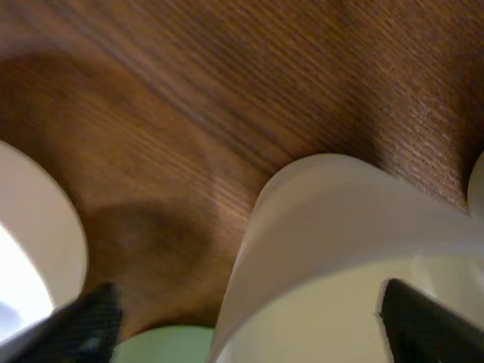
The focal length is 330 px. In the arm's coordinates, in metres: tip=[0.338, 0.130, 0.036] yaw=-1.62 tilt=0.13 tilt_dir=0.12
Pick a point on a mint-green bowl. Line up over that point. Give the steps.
Mint-green bowl: pixel (170, 344)
Where the gripper would land: (254, 224)
Error right in the image ≈ -0.036 m
Error up in the image ≈ -0.051 m
Image right, in the arm's axes = (cos(yaw), sin(yaw)) = (cos(-1.62), sin(-1.62)) = (-0.049, -0.999)
Image up, in the arm's axes = (-sin(yaw), cos(yaw)) = (0.999, -0.049)
Move = error right × image right + error up × image up = -0.036 × (-0.049, -0.999) + (-0.051) × (0.999, -0.049) = (-0.049, 0.038) m
Goal = tip + move = (0.338, 0.130) + (-0.049, 0.038) = (0.289, 0.168) m
Distance to move = √((-0.049)² + 0.038²) = 0.062 m
Lined up before moving (within 0.02 m)? 0.062 ≥ 0.02, so no
